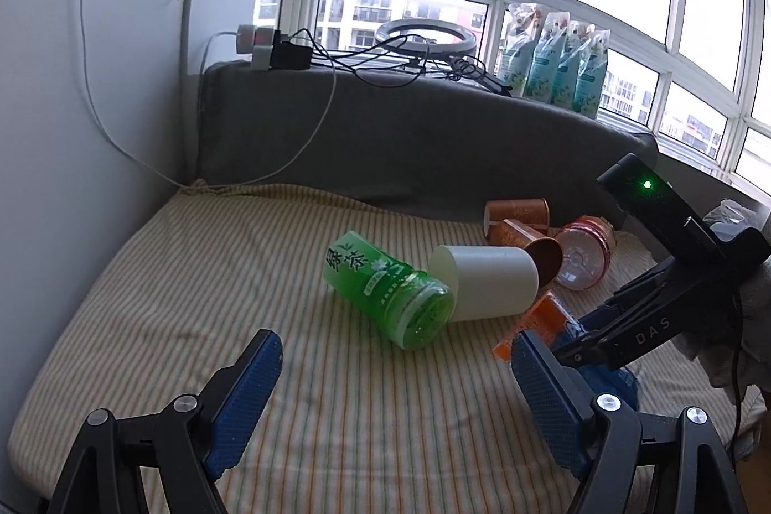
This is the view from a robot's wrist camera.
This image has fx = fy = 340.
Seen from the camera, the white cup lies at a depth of 29 cm.
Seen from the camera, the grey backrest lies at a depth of 51 cm.
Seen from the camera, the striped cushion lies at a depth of 19 cm.
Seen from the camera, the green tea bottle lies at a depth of 26 cm.
